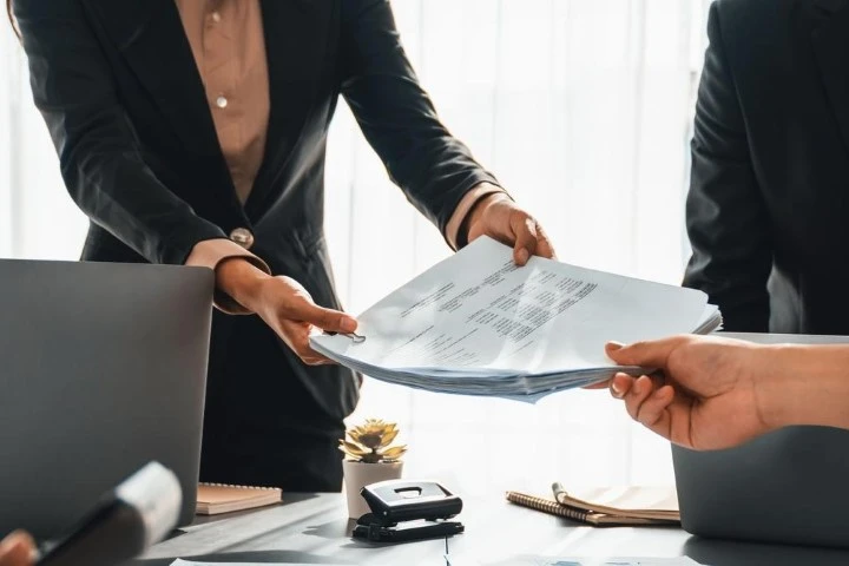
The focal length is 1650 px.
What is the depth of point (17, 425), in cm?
142.4
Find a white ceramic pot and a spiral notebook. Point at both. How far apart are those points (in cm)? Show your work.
White ceramic pot: pixel (364, 479), depth ≈ 163.1 cm
Spiral notebook: pixel (607, 505), depth ≈ 161.7 cm
Difference in the image plane ≈ 23.9 cm
Depth difference = 163.1 − 161.7 = 1.4 cm
Total distance = √(difference in the image plane² + depth difference²) = √(23.9² + 1.4²) = 23.9 cm
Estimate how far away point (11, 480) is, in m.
1.432
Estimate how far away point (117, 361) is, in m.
1.453
